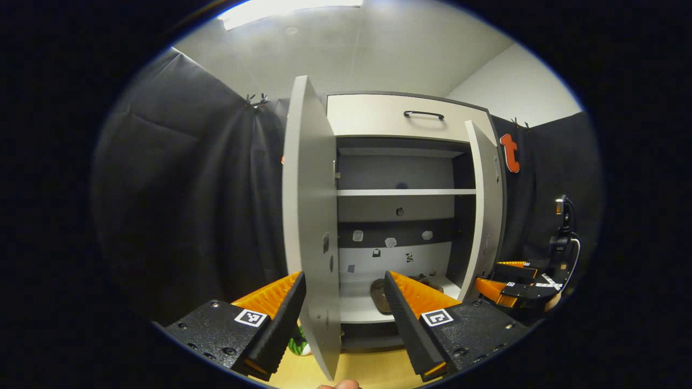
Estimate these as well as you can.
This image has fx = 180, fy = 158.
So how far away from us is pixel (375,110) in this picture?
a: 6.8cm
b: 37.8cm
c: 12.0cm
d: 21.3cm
b: 37.8cm
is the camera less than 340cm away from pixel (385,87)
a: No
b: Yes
b: Yes
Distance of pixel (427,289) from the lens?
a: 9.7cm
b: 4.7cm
a: 9.7cm
